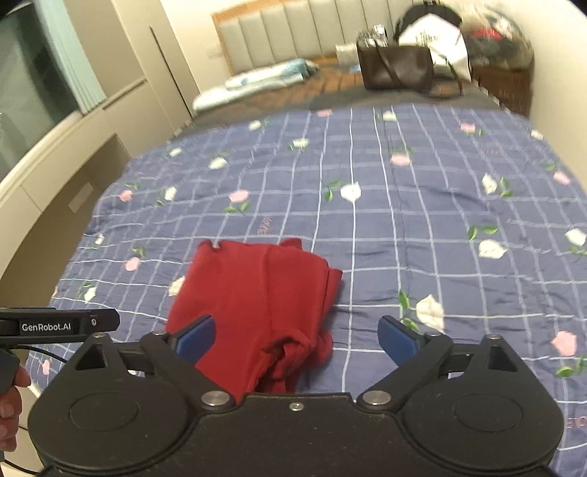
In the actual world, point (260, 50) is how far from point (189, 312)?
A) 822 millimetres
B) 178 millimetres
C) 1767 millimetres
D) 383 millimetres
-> C
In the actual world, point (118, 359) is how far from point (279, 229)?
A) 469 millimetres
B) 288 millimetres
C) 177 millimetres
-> A
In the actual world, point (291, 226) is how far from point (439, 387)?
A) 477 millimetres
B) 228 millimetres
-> A
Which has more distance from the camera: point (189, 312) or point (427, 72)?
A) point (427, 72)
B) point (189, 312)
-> A
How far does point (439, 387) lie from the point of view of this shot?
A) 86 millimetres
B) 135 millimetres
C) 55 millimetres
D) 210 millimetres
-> C
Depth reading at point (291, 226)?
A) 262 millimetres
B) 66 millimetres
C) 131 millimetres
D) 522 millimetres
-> D
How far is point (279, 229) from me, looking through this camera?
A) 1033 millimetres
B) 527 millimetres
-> B
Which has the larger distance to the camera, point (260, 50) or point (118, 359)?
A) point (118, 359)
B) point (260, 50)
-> B
